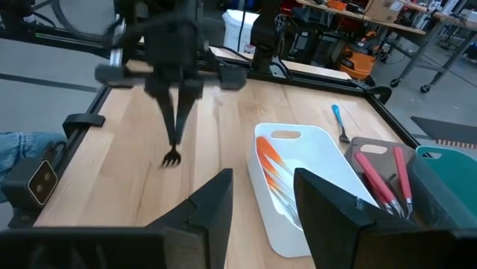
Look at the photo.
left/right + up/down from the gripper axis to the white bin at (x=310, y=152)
120mm to the right / 133mm down.

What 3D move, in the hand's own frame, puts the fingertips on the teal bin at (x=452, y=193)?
326mm to the right / 164mm down / 227mm forward.

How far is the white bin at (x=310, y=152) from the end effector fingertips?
361mm.

